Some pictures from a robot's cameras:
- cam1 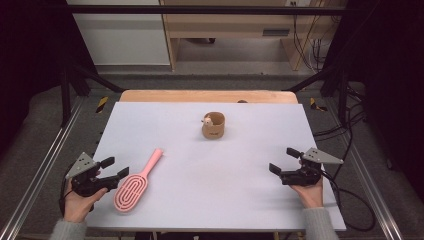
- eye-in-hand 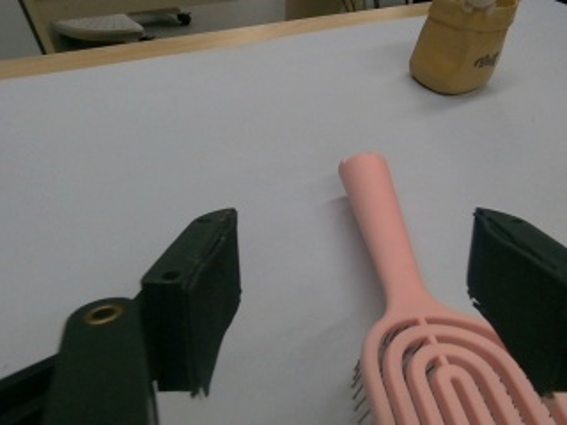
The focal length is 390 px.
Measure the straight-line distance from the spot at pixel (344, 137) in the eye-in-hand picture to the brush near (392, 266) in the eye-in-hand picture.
From the spot at pixel (344, 137) in the eye-in-hand picture to the brush near (392, 266) in the eye-in-hand picture it is 146 mm.

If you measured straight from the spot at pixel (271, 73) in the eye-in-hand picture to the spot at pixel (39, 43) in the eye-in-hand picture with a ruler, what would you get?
Taking depth into account, the spot at pixel (271, 73) in the eye-in-hand picture and the spot at pixel (39, 43) in the eye-in-hand picture are 1156 mm apart.

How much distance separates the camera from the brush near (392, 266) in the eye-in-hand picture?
Along the camera's viewing axis, the brush near (392, 266) in the eye-in-hand picture is 184 mm out.

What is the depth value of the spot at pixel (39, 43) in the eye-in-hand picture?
Measured from the camera, the spot at pixel (39, 43) in the eye-in-hand picture is 1203 mm away.

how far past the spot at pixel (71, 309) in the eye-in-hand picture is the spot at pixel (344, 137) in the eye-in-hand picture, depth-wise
The distance from the camera to the spot at pixel (344, 137) in the eye-in-hand picture exceeds that to the spot at pixel (71, 309) in the eye-in-hand picture by 109 mm.

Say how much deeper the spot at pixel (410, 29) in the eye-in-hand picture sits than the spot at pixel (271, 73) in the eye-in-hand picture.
Behind the spot at pixel (271, 73) in the eye-in-hand picture, at a greater camera distance, sits the spot at pixel (410, 29) in the eye-in-hand picture, by 98 mm.

